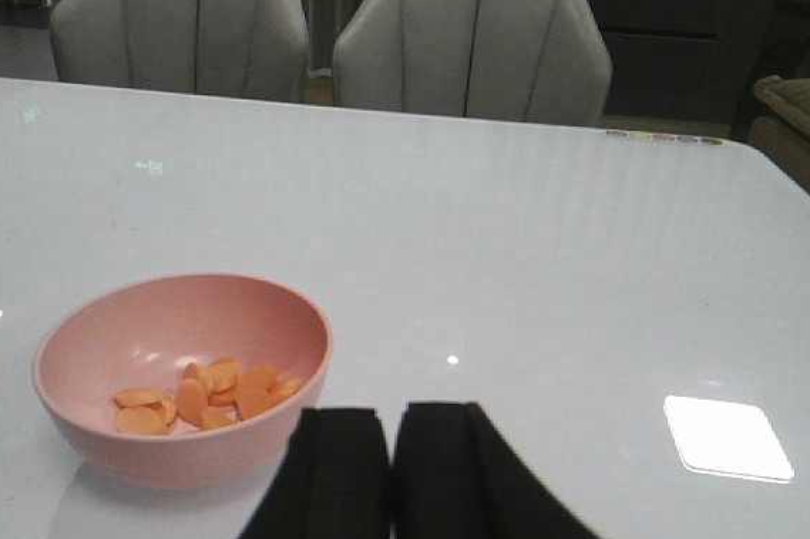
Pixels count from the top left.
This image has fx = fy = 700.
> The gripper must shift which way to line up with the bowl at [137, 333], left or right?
Left
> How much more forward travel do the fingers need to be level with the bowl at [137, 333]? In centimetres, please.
About 24.1 cm
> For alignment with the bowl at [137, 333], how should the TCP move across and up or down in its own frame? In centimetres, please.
13.2 cm to the left, then 9.5 cm down
